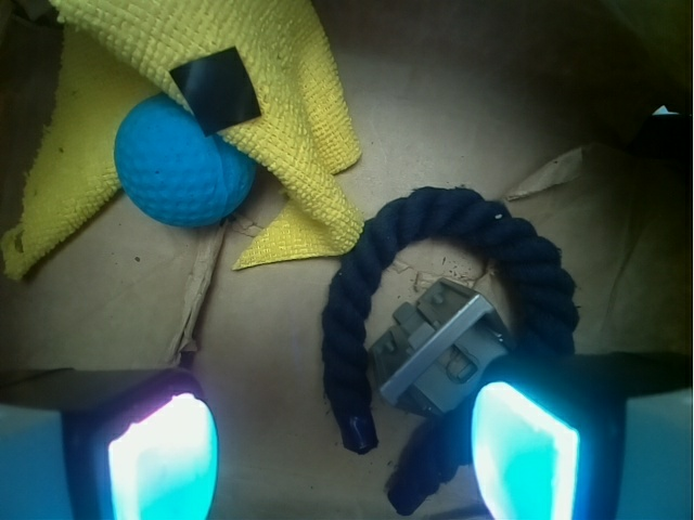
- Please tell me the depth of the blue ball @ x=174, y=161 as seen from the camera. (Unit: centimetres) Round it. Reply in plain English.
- In this image, the depth of the blue ball @ x=174, y=161 is roughly 10 cm.
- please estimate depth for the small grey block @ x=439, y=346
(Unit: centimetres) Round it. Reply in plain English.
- Along the camera's viewing axis, the small grey block @ x=439, y=346 is 11 cm out.
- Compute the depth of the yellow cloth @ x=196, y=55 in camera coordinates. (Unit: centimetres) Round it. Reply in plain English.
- In camera coordinates, the yellow cloth @ x=196, y=55 has a depth of 9 cm.
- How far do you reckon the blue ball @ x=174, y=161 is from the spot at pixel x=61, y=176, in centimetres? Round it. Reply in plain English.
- The distance of the blue ball @ x=174, y=161 from the spot at pixel x=61, y=176 is about 7 cm.
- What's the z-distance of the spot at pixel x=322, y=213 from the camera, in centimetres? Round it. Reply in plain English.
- The spot at pixel x=322, y=213 has a depth from the camera of 13 cm.
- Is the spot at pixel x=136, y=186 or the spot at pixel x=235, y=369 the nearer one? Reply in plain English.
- Out of the spot at pixel x=136, y=186 and the spot at pixel x=235, y=369, closest to the camera is the spot at pixel x=136, y=186.
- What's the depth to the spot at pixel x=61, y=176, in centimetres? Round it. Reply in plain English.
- The scene depth at the spot at pixel x=61, y=176 is 13 cm.
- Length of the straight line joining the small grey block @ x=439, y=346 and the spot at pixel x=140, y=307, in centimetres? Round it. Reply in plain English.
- The small grey block @ x=439, y=346 and the spot at pixel x=140, y=307 are 11 cm apart.
